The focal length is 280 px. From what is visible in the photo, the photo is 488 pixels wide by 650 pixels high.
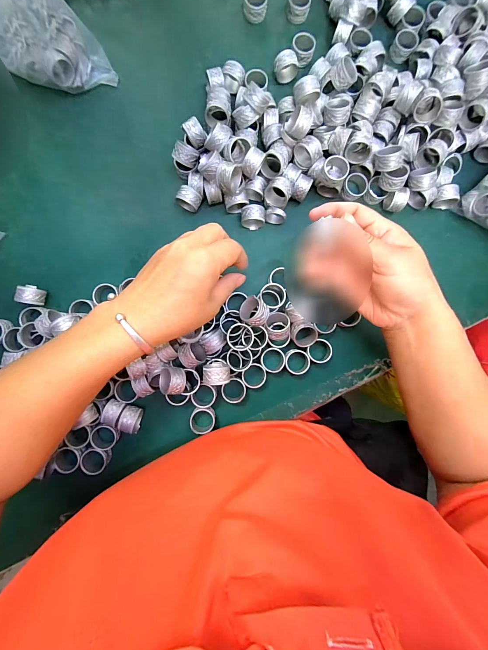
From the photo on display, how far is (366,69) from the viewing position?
32.1 cm

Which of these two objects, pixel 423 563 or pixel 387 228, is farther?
pixel 387 228

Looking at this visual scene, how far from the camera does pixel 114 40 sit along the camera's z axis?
1.053 feet

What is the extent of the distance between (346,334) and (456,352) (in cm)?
10.9

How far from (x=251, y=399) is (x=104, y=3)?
0.506 m

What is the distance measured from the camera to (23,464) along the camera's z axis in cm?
20.0

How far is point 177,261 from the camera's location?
0.208 metres

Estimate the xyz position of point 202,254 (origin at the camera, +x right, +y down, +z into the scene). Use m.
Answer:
(-0.031, -0.054, 0.211)

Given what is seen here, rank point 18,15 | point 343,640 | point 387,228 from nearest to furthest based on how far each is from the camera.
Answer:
point 343,640
point 387,228
point 18,15

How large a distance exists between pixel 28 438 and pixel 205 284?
0.529 feet

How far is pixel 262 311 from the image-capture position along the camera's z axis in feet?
0.925

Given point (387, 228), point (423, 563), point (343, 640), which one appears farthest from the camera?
point (387, 228)

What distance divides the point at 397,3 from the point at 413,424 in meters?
0.479

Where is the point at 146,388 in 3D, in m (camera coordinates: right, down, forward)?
(-0.104, 0.066, 0.299)

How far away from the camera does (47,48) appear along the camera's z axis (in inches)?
11.18

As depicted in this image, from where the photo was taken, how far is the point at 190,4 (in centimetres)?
32.9

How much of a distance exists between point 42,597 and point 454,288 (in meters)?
0.465

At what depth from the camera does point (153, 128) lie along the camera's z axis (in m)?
0.325

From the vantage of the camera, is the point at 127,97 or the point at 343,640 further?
the point at 127,97

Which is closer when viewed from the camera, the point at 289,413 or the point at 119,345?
the point at 119,345

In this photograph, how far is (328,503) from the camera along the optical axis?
0.203 m

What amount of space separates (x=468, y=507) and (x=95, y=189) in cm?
47.5

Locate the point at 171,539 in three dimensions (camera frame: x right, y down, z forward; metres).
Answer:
(-0.047, 0.139, 0.187)
